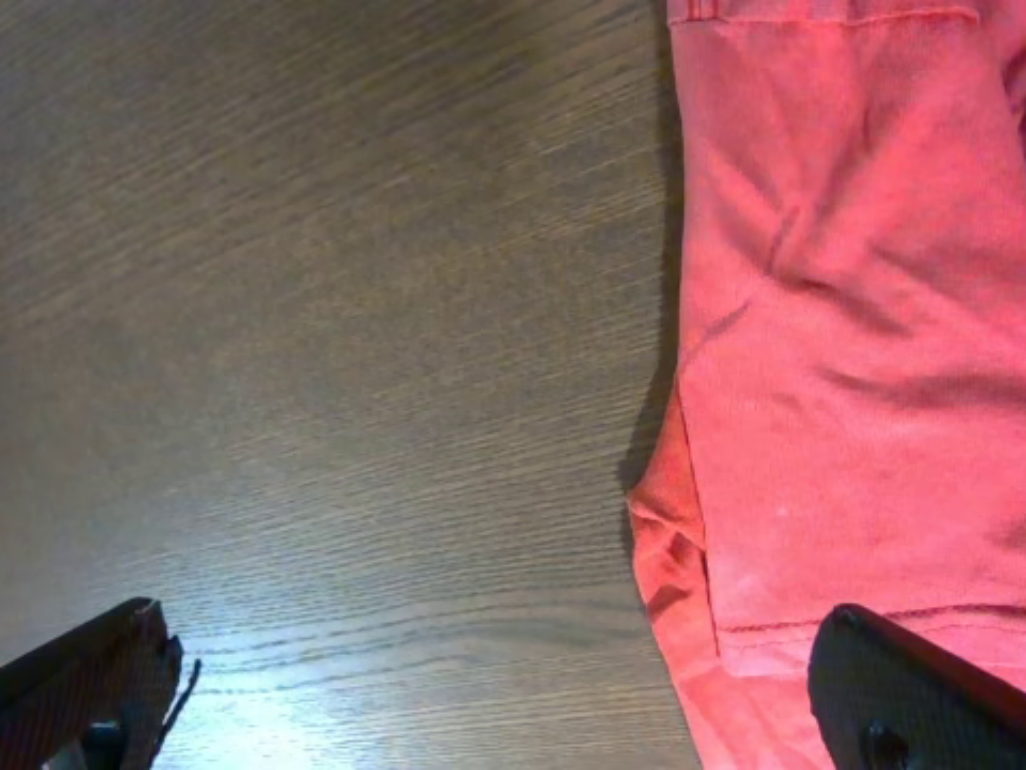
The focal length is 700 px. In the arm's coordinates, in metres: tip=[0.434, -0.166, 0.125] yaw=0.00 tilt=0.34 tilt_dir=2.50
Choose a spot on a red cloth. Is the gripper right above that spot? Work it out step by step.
Red cloth: at (918, 463)
Going straight down, the gripper lands at: (607, 401)
Error right in the image ≈ 0.087 m
Error up in the image ≈ -0.009 m
Image right, in the arm's axes = (cos(yaw), sin(yaw)) = (cos(0.00), sin(0.00)) = (1.000, 0.000)
Image up, in the arm's axes = (-sin(yaw), cos(yaw)) = (0.000, 1.000)
Move = error right * image right + error up * image up = 0.087 * (1.000, 0.000) + (-0.009) * (0.000, 1.000) = (0.087, -0.009) m
New position = tip + move = (0.434, -0.166) + (0.087, -0.009) = (0.521, -0.175) m
Distance to move = sqrt(0.087^2 + (-0.009)^2) = 0.087 m
Lined up (within 0.02 m)? 0.087 >= 0.02, so no
